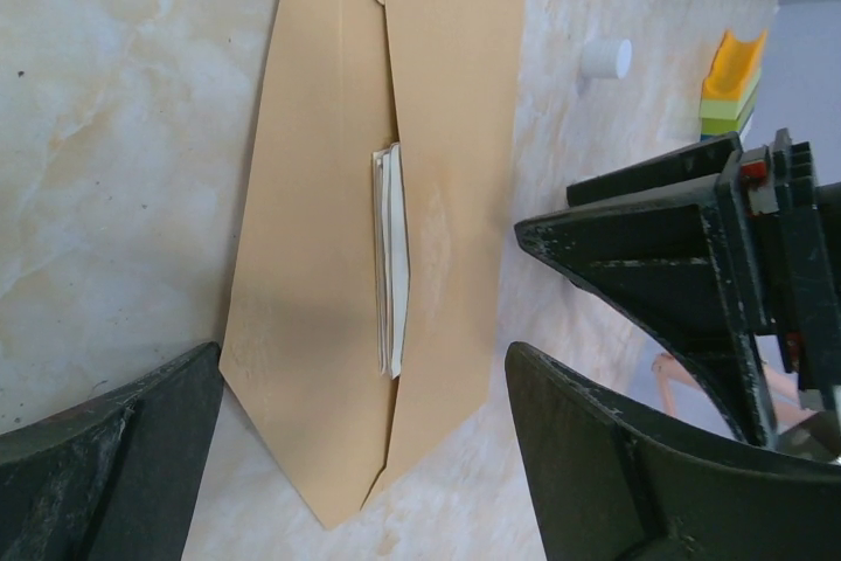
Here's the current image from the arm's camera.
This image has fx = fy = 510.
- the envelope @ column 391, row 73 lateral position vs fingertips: Right: 1.0 cm.
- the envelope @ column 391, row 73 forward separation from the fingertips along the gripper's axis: 8.7 cm.
